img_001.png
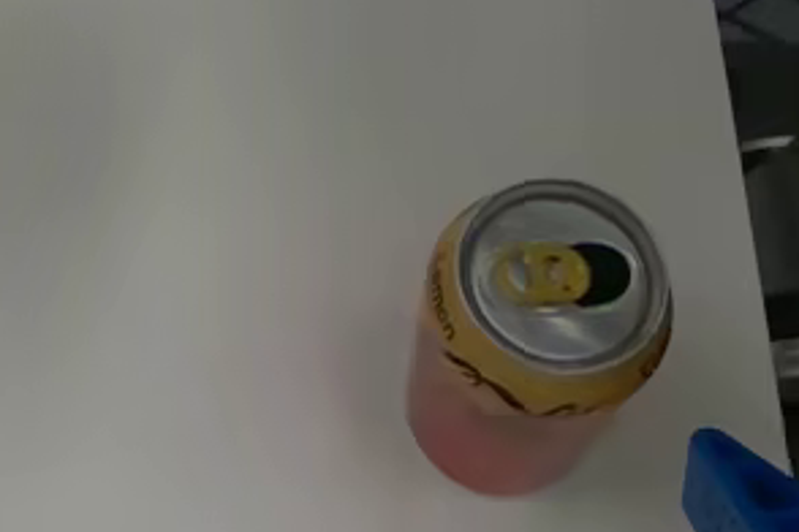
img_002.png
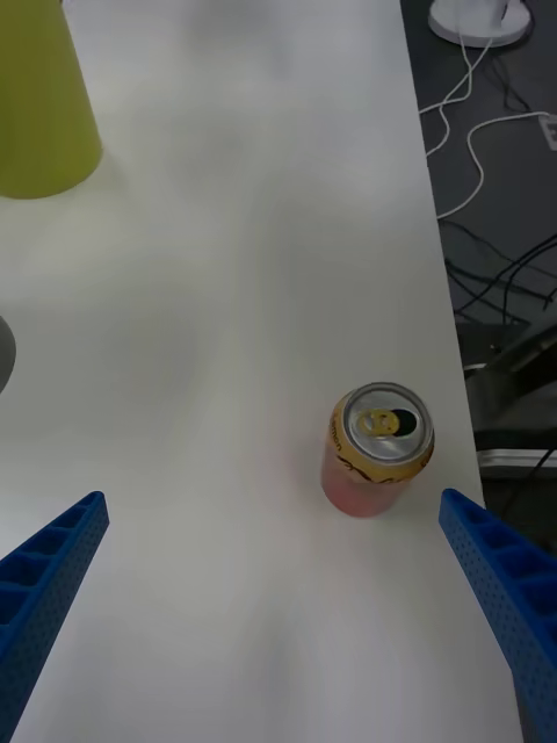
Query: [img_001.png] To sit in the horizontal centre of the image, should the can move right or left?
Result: Left.
